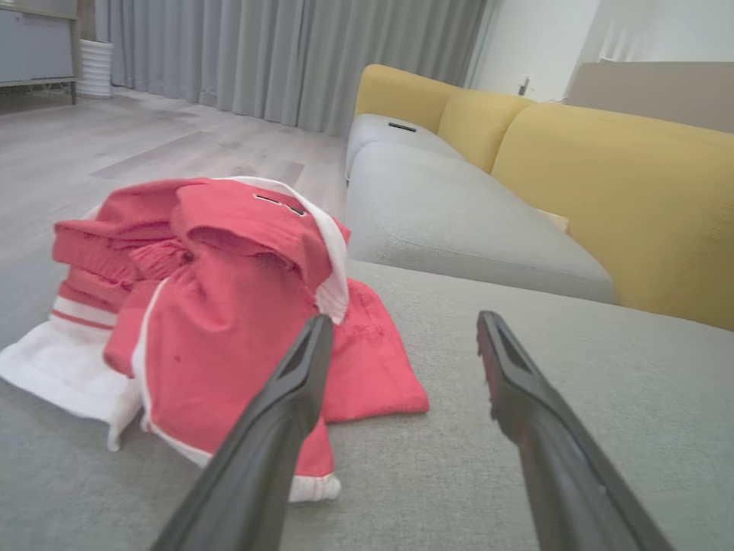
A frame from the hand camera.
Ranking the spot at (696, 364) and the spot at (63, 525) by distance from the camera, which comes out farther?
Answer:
spot at (696, 364)
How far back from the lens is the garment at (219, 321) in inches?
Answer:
7.3
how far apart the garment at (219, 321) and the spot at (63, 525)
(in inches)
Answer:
4.5
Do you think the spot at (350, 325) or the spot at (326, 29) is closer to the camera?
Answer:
spot at (350, 325)
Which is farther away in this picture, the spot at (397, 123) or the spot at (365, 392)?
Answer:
spot at (397, 123)
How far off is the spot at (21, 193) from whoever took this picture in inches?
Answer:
50.0
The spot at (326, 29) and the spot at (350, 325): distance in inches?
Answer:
145.0
